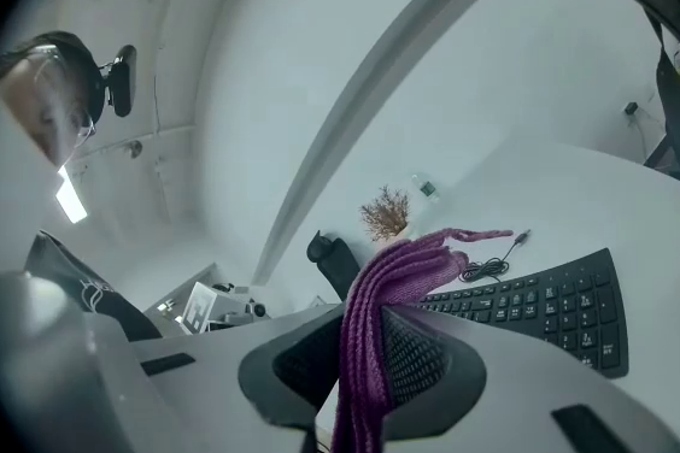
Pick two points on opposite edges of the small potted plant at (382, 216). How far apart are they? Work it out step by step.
True span ≈ 19.4 cm
Edges: (365, 224), (409, 205)
Span in the image = √((409 − 365)² + (224 − 205)²) = 48 px
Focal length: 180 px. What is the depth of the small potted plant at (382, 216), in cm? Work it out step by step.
Depth = focal length × true span ÷ span in the image = 180 × 19.4 ÷ 48 = 72.7 cm
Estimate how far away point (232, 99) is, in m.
1.09
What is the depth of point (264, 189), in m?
1.32
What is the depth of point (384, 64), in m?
0.76
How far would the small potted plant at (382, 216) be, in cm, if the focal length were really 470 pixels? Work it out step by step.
Depth = focal length × true span ÷ span in the image = 470 × 19.4 ÷ 48 = 190.0 cm
